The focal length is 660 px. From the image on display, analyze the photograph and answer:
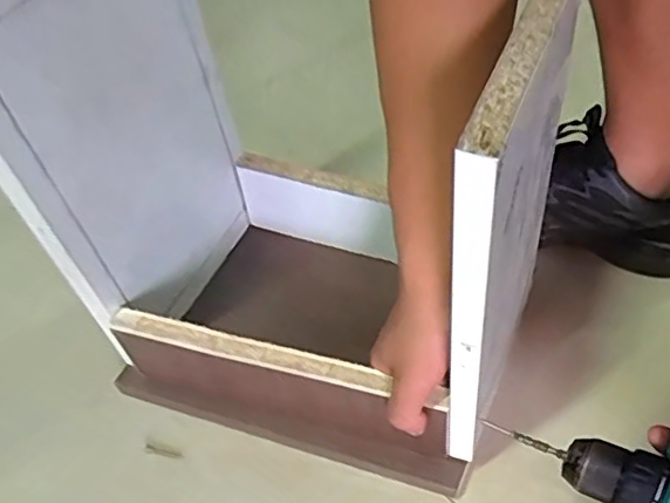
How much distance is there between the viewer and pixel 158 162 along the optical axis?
55.4 centimetres

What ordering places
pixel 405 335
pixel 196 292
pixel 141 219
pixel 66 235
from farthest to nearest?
pixel 196 292, pixel 141 219, pixel 66 235, pixel 405 335

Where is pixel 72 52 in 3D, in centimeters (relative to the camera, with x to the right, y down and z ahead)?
(-14.5, -11.0, 45.7)

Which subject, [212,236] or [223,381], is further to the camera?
[212,236]

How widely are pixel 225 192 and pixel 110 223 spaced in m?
0.140

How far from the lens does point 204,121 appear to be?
60.0cm

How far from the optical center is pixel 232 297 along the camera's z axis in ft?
2.085

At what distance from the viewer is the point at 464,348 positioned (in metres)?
0.382

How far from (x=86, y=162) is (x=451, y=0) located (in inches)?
10.14

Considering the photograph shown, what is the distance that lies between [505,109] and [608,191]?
32.4 centimetres

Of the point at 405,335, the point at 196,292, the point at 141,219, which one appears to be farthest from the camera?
the point at 196,292

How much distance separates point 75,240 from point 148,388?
0.147m

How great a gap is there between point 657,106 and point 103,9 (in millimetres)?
389

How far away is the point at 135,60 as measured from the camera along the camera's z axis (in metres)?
0.509

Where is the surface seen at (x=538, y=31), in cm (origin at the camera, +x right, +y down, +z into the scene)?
(10.2, -10.7, 33.6)

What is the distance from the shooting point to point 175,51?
548 millimetres

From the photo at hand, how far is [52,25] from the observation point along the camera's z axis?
441 mm

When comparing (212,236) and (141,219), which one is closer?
(141,219)

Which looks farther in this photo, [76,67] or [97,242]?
[97,242]

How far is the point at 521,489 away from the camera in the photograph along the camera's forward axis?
48.4cm

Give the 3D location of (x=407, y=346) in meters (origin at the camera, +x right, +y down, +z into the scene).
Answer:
(0.048, 0.063, 0.433)

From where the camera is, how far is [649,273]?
604 millimetres

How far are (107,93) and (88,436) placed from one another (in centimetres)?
27.0
